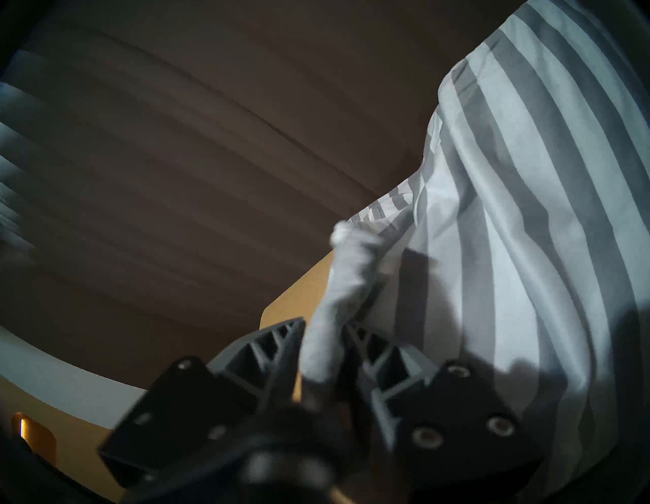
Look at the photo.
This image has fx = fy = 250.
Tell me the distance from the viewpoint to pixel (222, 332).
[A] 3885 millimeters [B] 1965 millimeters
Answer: B
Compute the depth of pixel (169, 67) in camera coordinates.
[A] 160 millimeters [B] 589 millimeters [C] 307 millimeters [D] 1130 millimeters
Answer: B
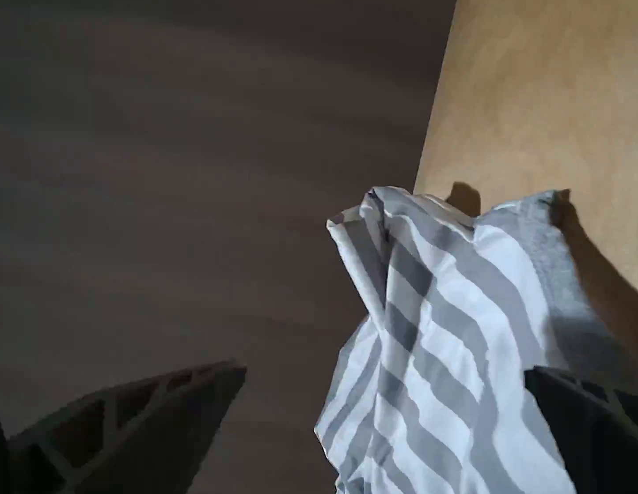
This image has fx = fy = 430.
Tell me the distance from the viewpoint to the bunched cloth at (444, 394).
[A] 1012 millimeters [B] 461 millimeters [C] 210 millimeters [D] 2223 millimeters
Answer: C
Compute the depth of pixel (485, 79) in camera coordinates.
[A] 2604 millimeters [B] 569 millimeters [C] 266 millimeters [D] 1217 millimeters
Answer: C
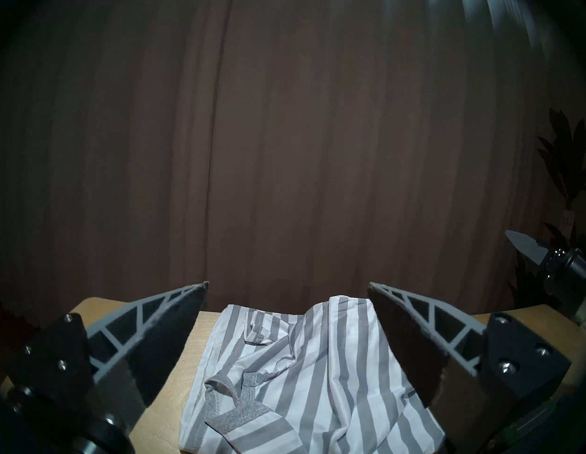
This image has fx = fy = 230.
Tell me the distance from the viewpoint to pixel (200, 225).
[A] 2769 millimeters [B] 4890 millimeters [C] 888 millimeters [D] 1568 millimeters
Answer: C
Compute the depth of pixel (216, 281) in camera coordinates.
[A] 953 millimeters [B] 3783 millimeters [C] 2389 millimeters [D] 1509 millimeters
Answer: A
